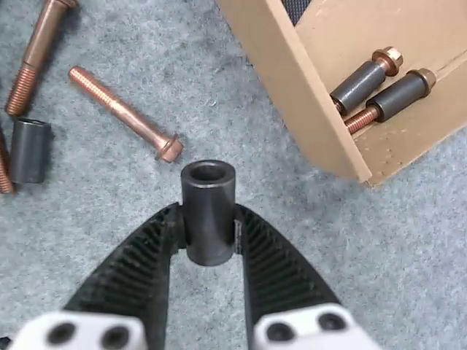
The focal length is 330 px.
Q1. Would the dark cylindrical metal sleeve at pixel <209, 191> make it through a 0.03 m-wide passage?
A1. Yes

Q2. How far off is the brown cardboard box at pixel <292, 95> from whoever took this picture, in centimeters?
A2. 17.4 cm

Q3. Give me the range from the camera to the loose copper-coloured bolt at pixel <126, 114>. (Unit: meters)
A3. 0.190 m

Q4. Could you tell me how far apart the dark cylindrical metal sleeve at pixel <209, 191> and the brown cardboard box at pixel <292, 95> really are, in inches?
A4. 3.4 in

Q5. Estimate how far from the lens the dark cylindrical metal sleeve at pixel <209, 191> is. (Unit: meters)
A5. 0.115 m

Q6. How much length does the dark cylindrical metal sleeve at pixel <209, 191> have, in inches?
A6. 1.6 in

